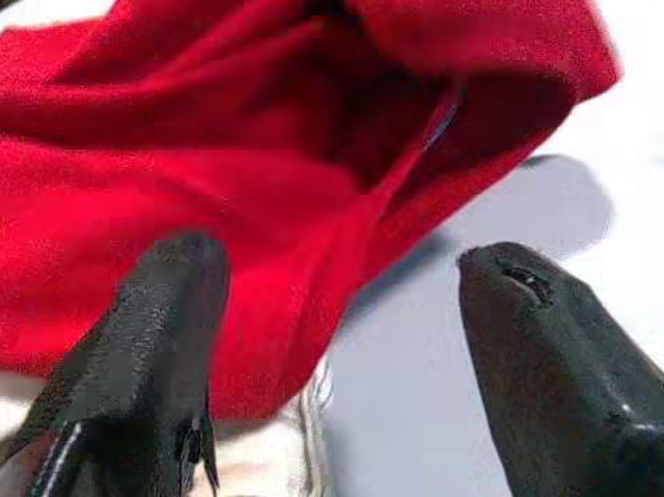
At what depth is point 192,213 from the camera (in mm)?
157

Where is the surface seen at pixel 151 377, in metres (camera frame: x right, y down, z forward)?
(-0.020, 0.014, 0.062)

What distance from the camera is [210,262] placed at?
9.2 cm

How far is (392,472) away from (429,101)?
12.4 cm

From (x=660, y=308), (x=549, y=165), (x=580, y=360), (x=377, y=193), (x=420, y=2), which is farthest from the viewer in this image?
(x=549, y=165)

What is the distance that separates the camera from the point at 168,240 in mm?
90

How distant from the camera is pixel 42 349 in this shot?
0.456 ft

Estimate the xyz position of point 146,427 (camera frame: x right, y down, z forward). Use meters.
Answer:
(-0.020, 0.019, 0.061)

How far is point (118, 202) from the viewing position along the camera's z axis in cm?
15.0

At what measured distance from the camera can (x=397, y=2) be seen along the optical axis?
14.3cm

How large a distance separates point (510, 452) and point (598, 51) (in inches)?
5.82

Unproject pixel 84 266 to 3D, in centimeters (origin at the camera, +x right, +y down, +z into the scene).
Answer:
(-6.5, 0.5, 14.4)

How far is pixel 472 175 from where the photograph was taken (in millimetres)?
191

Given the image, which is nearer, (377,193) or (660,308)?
(377,193)

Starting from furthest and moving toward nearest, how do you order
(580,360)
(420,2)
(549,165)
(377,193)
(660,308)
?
(549,165) > (660,308) > (377,193) > (420,2) > (580,360)

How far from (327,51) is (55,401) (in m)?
0.14

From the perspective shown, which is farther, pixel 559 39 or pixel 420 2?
pixel 559 39

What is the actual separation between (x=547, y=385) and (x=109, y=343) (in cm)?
5.3

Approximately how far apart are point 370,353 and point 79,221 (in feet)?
0.41

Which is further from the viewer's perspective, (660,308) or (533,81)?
(660,308)

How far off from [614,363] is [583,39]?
0.14 metres

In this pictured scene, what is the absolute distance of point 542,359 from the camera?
73 millimetres

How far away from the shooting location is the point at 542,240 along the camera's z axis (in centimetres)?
24.4
